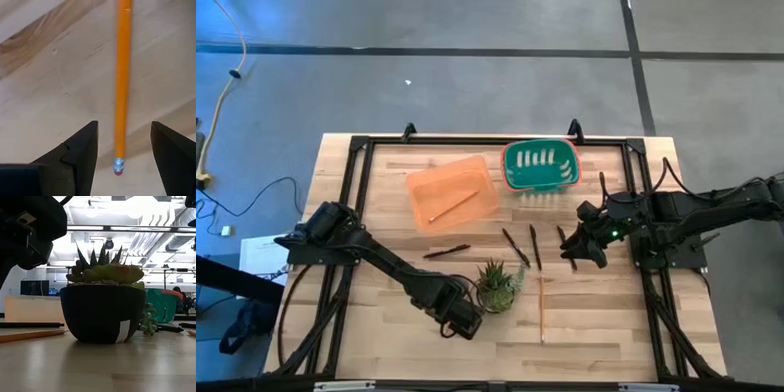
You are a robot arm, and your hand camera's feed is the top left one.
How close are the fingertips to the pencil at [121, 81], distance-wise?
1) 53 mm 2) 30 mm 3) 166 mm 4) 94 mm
2)
